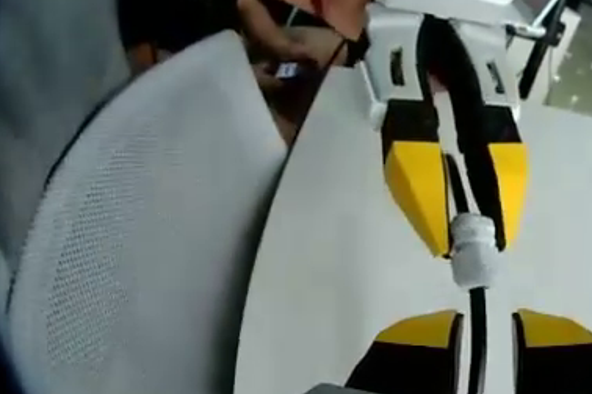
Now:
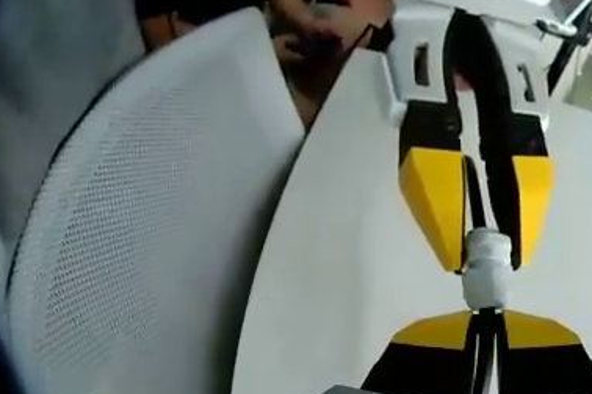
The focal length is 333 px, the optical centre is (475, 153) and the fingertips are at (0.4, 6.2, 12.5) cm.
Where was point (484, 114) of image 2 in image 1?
[459, 111]
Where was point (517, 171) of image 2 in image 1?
[493, 157]
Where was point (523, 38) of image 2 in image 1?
[490, 37]
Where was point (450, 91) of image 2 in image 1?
[425, 90]
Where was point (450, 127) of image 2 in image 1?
[427, 121]
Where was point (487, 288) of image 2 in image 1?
[475, 268]
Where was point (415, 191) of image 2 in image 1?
[400, 182]
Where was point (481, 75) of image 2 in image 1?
[453, 75]
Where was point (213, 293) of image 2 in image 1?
[210, 307]
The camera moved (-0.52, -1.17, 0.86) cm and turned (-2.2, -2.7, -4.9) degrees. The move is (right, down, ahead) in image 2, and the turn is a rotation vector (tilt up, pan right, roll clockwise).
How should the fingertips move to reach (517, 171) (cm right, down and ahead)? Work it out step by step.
Same point in image 1: (493, 157)
Lens distortion: small
Without the rotation = (493, 157) rotated by (2.2, 2.7, 4.9) degrees = (509, 146)
Disparity in y = 146 - 171 = -25 px
Pixels from centre = 146 - 153 = -7 px
Depth = (focal length * move down - pixels from centre * move ahead) / disparity = (333 * (-1.17) - (-7) * 0.86) / (-25) = (-389.61 - (-6.02)) / (-25) = -383.59 / (-25) = 15.3 cm
Right of the camera = (x - centre x) * depth / focal length = (517 - 475) * 15.3 / 333 = 1.9 cm
Down from the camera = (y - centre y) * depth / focal length = (171 - 153) * 15.3 / 333 = 0.8 cm
Offset = (right, down, depth) - fingertips = (1.9, 0.8, 15.3) - (0.4, 6.2, 12.5) = (1.5, -5.4, 2.8) cm
Between the fingers? no
